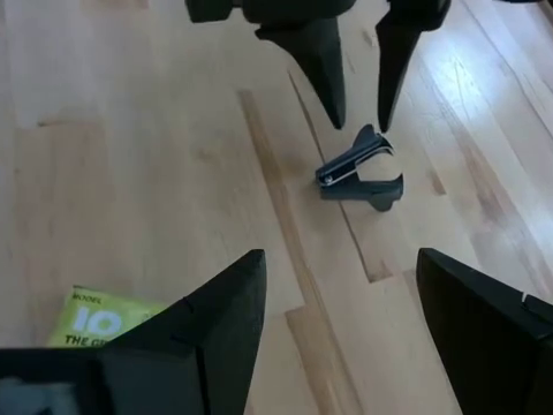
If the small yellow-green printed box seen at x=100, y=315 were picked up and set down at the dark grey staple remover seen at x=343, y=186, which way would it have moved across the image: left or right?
right
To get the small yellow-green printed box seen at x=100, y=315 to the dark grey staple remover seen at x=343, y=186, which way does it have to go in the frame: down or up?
up
